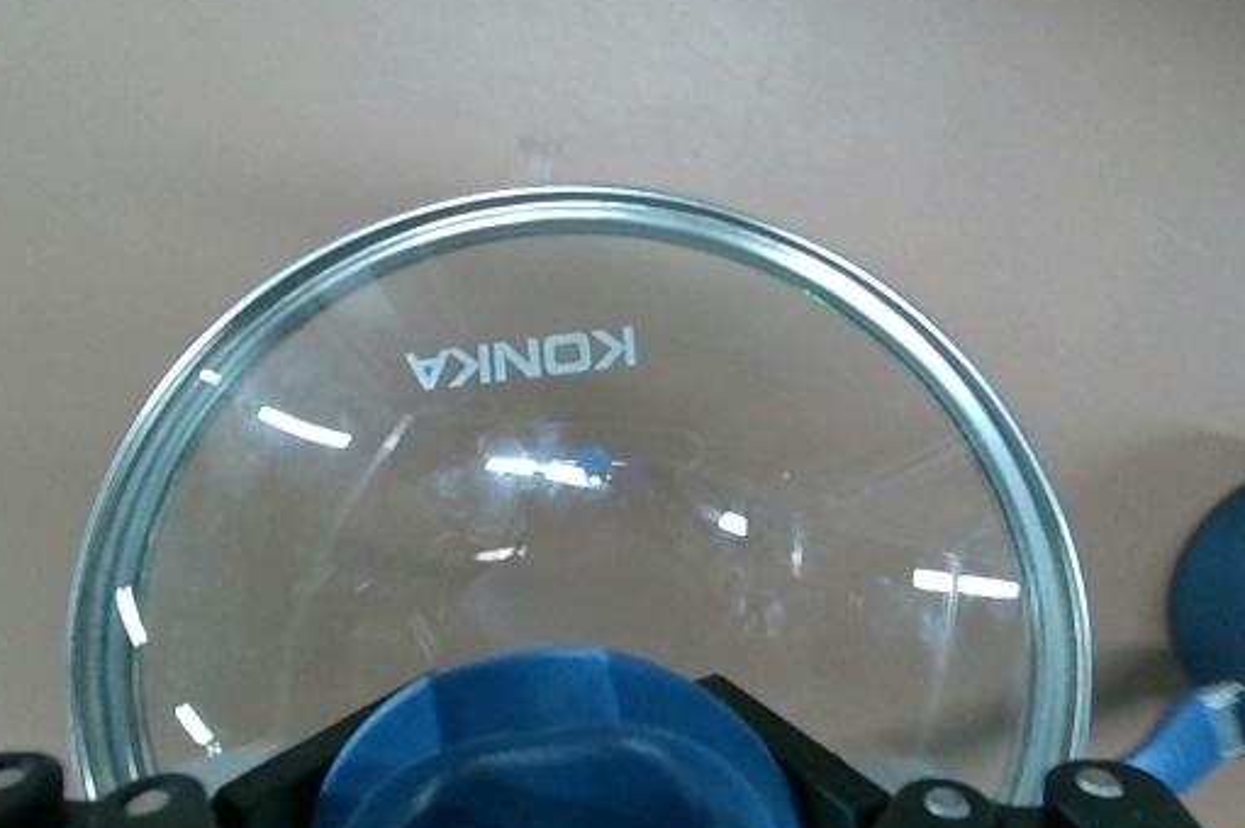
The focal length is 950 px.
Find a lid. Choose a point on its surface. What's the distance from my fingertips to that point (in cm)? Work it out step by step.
Where the fingertips would meet: pixel (579, 681), depth ≈ 16.4 cm
Lid: pixel (369, 498), depth ≈ 20.0 cm
Forward = object depth − fingertip depth = 20.0 − 16.4 = 3.6 cm
Right of the fingertips ≈ -4.7 cm
Down from the fingertips ≈ -2.5 cm
Total distance = √(forward² + right² + down²) = √(3.6² + (-4.7)² + (-2.5)²) = 6.4 cm
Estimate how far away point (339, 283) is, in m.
0.162
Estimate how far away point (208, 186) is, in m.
0.456
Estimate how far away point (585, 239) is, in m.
0.236
